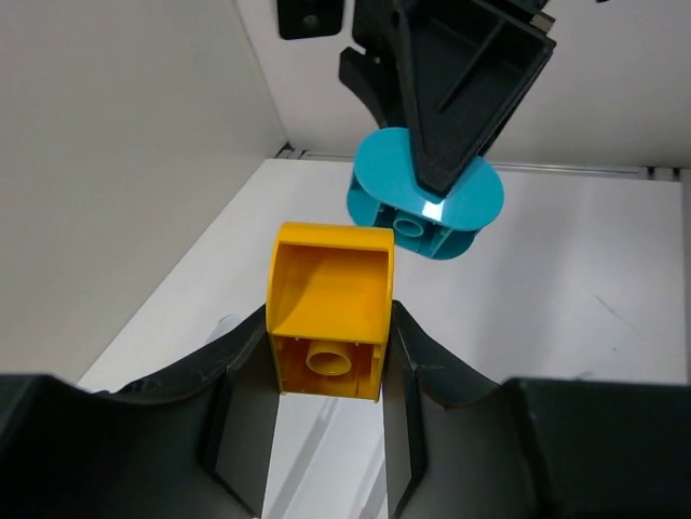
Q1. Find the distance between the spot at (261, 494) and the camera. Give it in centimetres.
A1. Somewhere near 11.7cm.

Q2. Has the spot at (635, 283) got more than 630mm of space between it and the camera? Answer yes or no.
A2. no

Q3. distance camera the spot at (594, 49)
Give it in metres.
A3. I'd say 0.546m.

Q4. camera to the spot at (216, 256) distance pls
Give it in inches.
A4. 27.4in from the camera.

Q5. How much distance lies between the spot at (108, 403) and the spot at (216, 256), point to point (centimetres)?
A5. ~68.0cm

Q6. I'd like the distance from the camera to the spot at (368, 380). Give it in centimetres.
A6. That's 13.4cm.

